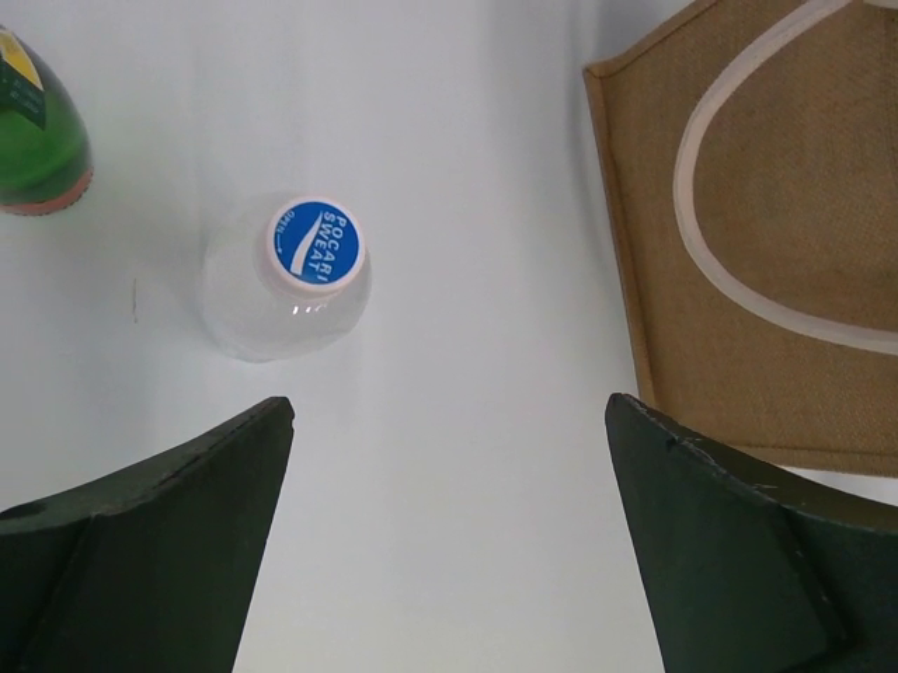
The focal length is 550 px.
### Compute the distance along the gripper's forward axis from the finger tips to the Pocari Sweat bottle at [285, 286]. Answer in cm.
3.2 centimeters

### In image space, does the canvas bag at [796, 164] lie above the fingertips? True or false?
true

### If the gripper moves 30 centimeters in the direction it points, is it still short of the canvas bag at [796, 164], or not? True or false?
false

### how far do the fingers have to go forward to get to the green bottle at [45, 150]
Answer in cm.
13.3 centimeters

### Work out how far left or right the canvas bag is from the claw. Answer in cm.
19.4 centimeters right

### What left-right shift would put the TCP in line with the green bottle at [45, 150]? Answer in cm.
17.5 centimeters left

